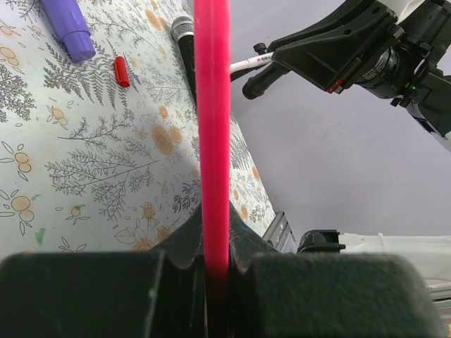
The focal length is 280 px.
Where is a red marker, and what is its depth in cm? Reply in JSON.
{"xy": [120, 63], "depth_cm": 35.1}
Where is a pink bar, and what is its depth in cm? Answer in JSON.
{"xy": [212, 13], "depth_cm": 5.0}
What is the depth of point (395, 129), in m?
0.638
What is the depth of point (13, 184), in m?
0.197
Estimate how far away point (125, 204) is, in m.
0.285
